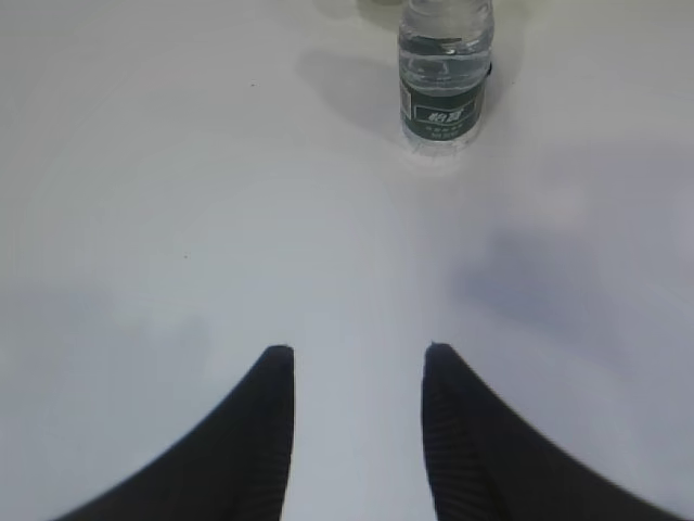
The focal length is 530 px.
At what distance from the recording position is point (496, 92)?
43.1 cm

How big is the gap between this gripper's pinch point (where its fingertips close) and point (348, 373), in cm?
25.1

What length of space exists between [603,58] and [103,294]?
43.2 centimetres

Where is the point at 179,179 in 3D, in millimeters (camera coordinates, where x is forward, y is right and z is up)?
(437, -137, 52)

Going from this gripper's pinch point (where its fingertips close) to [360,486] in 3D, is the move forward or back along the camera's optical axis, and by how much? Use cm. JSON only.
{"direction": "forward", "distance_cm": 21.8}

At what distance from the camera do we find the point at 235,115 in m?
0.45

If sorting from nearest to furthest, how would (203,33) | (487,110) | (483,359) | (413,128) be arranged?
(483,359)
(413,128)
(487,110)
(203,33)

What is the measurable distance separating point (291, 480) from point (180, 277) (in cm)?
16.7

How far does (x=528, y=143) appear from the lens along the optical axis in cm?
41.0

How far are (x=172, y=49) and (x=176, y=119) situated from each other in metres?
0.08

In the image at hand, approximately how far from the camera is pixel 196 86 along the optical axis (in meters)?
0.47

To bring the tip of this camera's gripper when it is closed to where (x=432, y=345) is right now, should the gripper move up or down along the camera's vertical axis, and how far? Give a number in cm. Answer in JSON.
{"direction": "down", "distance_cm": 3.8}

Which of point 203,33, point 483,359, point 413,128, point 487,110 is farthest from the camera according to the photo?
point 203,33

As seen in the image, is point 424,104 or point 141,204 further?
point 141,204

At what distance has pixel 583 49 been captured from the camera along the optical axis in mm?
435

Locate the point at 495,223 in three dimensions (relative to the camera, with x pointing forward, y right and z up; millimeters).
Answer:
(390, 108, 14)

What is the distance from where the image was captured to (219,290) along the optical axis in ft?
1.30

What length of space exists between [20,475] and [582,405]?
0.38m

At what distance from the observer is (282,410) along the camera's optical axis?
0.10 metres

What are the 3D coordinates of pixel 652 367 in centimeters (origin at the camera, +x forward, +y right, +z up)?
(34.3, 19.4, -7.9)

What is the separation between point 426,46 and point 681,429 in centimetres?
27.8

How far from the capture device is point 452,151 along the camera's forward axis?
40.9 cm

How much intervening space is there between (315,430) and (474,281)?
14.9 cm

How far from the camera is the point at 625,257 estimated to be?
1.211 ft

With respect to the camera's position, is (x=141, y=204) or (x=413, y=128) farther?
(x=141, y=204)

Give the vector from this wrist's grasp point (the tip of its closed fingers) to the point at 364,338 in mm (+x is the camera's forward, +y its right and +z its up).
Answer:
(251, 10, -35)

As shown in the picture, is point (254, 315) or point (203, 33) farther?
point (203, 33)
